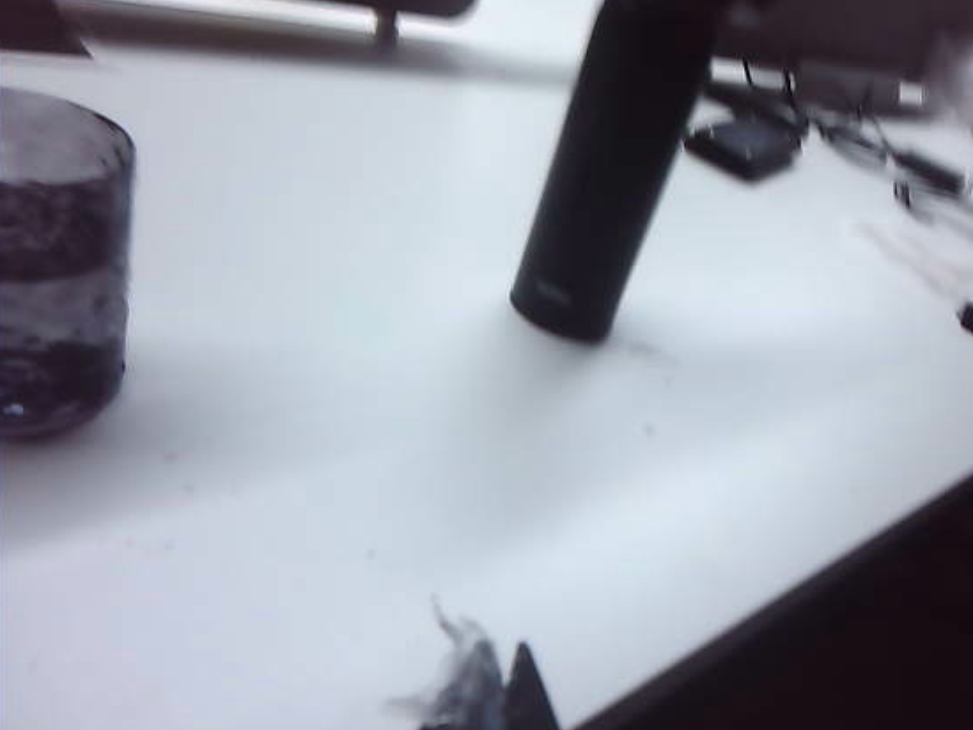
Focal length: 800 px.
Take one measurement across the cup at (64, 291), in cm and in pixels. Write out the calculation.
True span: about 12.0 cm
Edges: (64, 100), (64, 431)
Span in pixels = 431 - 100 = 331 px
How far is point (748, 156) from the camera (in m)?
0.829
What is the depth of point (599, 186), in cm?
42.1
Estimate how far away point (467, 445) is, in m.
0.360
